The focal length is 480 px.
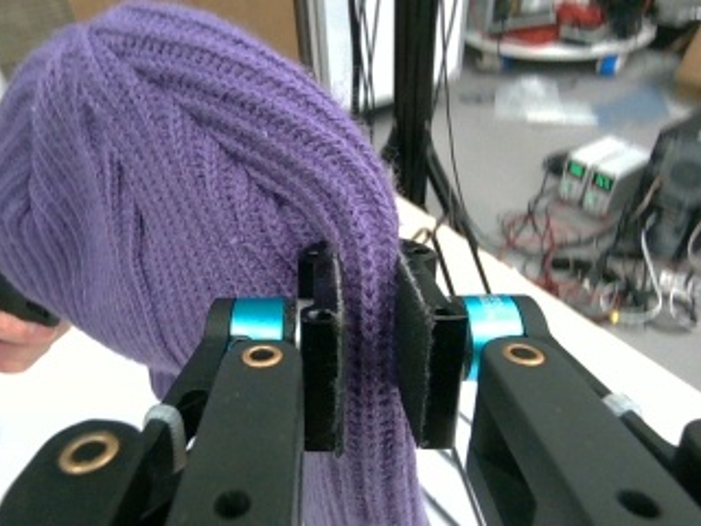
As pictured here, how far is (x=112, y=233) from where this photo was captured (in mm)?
127

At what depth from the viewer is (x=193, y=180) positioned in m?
0.102

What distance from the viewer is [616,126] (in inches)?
82.79

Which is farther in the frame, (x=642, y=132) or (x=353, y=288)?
(x=642, y=132)

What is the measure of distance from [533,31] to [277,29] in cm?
154.8

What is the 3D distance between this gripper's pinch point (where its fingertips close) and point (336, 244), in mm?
14

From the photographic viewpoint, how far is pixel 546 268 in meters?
1.459

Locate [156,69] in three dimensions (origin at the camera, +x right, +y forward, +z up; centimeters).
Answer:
(-4.0, 9.4, 4.0)

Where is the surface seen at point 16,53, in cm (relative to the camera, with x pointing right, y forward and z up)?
(-136.1, 182.2, 85.4)

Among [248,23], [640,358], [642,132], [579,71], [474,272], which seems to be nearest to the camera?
[640,358]

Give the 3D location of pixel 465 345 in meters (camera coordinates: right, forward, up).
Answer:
(0.020, 0.084, -0.014)

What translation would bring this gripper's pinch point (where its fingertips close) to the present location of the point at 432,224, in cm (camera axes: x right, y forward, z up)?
(9.5, 45.4, 5.1)

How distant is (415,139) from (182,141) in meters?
1.361

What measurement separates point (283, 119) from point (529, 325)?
61mm

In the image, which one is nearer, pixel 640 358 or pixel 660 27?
pixel 640 358

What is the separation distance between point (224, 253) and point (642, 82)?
2.875 metres

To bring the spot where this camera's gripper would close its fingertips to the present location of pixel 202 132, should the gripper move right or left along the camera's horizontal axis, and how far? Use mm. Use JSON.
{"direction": "left", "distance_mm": 32}

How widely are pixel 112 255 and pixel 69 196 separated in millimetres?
21

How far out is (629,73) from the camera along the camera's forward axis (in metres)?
2.517

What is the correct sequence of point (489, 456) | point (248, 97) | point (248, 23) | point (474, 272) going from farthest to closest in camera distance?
point (248, 23) → point (474, 272) → point (248, 97) → point (489, 456)

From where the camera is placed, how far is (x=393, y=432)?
110mm

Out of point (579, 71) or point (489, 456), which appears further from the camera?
point (579, 71)

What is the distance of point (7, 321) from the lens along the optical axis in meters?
0.229

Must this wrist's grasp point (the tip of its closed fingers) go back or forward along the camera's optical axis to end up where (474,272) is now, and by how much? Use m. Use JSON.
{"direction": "forward", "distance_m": 0.381}

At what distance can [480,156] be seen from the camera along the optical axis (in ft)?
6.529

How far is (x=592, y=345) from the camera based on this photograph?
42.4cm

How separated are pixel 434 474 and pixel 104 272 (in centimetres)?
26.8
